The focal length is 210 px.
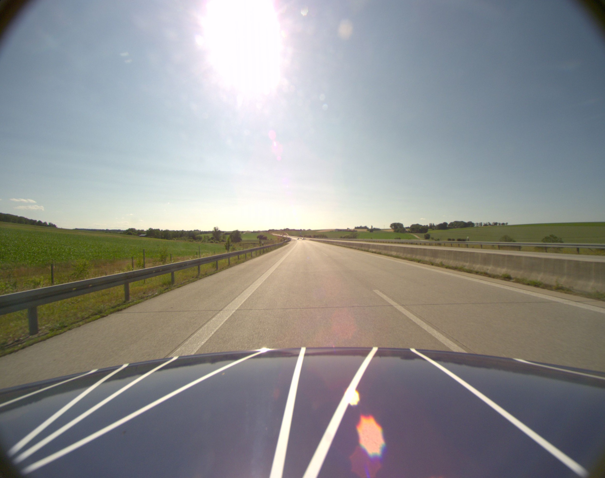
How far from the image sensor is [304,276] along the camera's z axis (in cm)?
926

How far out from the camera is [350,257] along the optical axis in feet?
54.8

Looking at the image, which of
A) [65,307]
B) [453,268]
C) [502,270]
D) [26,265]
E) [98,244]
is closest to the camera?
[65,307]

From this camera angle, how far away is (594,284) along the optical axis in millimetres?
4906

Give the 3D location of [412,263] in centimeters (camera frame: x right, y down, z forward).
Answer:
(631, 129, 1236)

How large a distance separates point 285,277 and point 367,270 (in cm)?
415

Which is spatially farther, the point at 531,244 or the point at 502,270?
the point at 531,244

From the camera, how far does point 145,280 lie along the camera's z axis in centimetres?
639

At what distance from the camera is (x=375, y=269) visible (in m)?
10.5

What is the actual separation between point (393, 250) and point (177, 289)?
560 inches

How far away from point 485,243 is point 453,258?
17.9m

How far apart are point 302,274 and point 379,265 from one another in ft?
15.9

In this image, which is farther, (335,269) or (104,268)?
(104,268)

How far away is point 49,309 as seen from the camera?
3.98m

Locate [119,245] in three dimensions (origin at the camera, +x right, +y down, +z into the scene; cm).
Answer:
(-5952, 132, 6879)

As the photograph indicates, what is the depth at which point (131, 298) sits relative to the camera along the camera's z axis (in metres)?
6.65

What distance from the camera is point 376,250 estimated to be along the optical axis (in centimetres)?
1969

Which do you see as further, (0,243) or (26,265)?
(0,243)

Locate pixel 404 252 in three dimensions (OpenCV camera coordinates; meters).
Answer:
(6.78, 0.75, 14.31)

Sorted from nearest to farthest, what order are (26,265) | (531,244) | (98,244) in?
(531,244)
(26,265)
(98,244)

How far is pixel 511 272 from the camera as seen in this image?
686 cm

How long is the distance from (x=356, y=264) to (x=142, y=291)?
400 inches

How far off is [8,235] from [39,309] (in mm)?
82488
